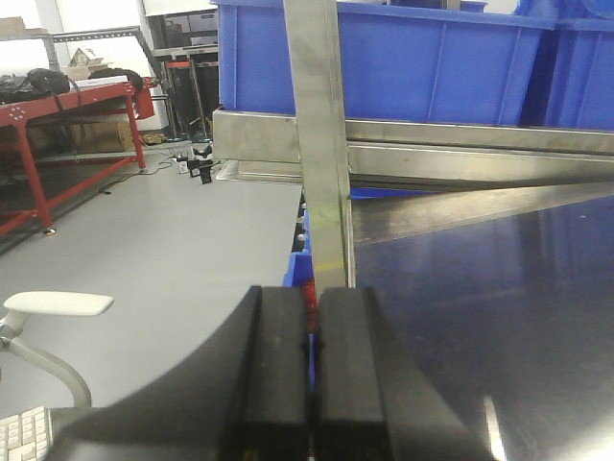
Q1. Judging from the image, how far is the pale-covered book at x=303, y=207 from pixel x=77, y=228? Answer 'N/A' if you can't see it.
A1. N/A

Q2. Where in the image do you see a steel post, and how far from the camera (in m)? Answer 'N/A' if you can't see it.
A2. x=321, y=145, 0.62 meters

